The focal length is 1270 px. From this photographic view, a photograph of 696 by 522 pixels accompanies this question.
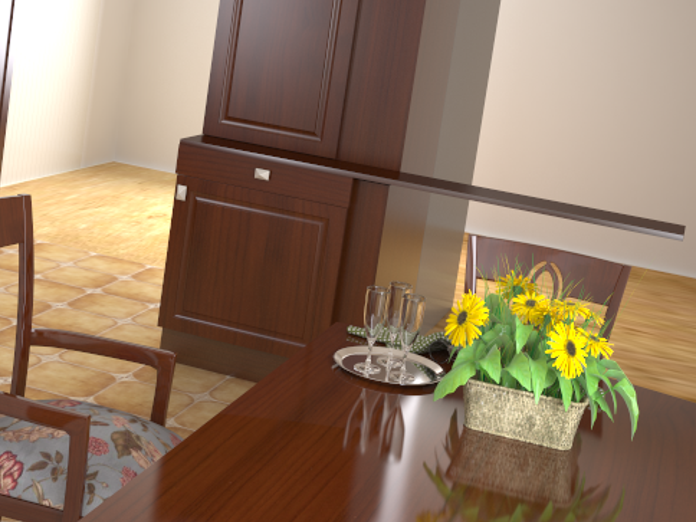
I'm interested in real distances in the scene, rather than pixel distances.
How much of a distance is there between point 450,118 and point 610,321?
8.16ft

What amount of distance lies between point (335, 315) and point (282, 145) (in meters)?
0.61

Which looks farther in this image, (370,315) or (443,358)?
(443,358)

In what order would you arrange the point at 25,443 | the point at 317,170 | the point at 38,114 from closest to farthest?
the point at 25,443, the point at 317,170, the point at 38,114

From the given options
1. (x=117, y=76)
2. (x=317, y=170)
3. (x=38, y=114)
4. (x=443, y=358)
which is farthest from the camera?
(x=117, y=76)

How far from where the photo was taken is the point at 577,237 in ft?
24.8

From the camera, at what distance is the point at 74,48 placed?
24.5 ft

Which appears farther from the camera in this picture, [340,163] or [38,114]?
[38,114]

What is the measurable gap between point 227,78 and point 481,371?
257 cm

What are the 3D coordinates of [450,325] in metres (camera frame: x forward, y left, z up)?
(2.04, -0.16, -0.10)

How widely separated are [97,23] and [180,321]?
12.3 feet

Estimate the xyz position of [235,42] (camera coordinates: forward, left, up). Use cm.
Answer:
(440, 40, 76)

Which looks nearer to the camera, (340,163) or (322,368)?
(322,368)

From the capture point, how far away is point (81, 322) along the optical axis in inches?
190

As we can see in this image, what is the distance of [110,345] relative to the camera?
8.11 feet

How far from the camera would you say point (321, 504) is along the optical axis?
1725 mm

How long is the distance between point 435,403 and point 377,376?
13 centimetres

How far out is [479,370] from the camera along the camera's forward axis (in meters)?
2.16

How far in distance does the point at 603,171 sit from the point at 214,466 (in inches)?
234

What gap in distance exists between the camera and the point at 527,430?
2.06m

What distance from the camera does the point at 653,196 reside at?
7.39 metres

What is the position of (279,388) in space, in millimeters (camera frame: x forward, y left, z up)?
(2135, 113, -208)

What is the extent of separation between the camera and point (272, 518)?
1.66 meters
